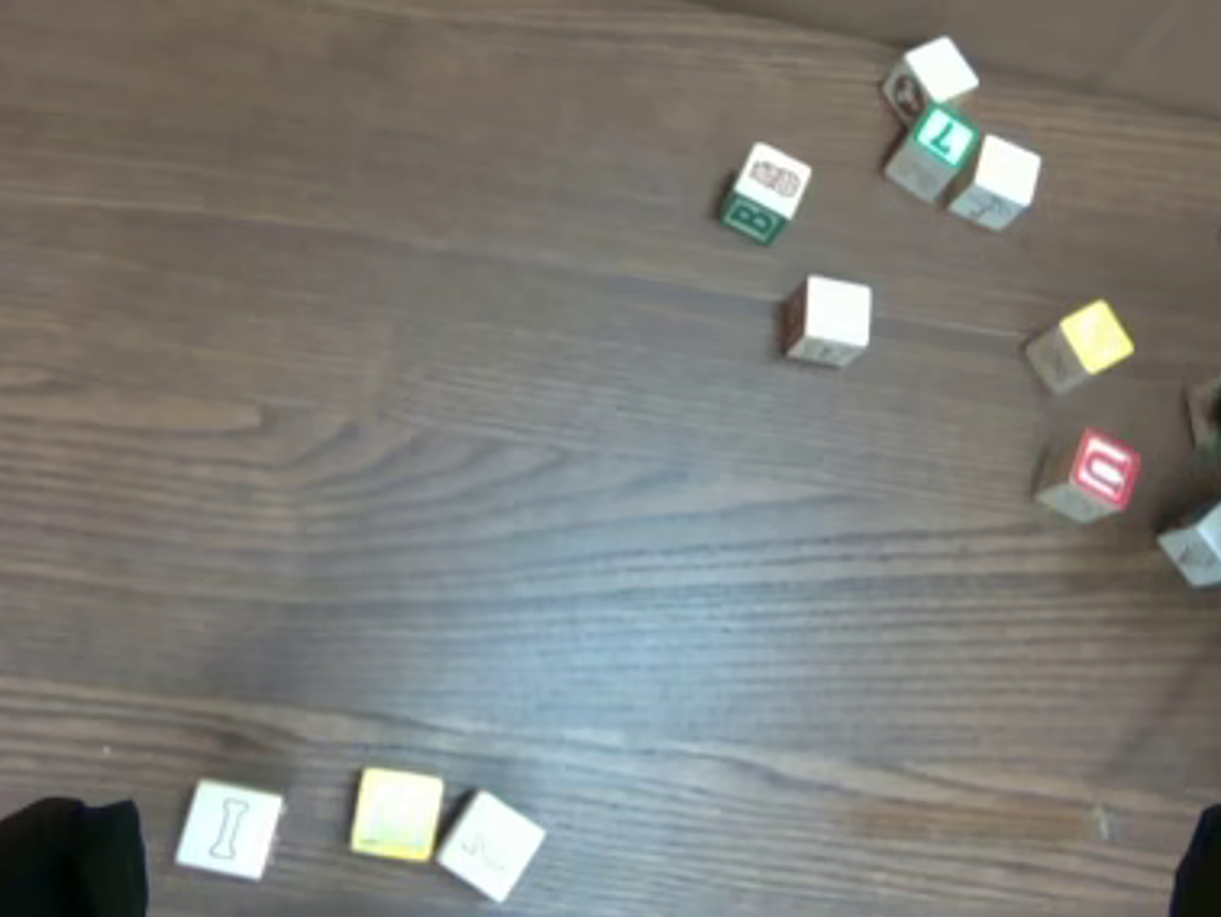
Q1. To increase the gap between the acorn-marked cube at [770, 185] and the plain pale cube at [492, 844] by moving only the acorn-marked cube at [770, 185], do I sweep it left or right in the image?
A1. right

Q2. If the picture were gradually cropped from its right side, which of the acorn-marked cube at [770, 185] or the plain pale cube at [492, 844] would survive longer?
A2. the plain pale cube

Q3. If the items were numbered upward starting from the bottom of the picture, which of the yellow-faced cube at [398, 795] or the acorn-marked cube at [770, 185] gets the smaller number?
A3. the yellow-faced cube

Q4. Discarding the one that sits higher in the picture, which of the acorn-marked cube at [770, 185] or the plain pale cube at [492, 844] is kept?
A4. the plain pale cube

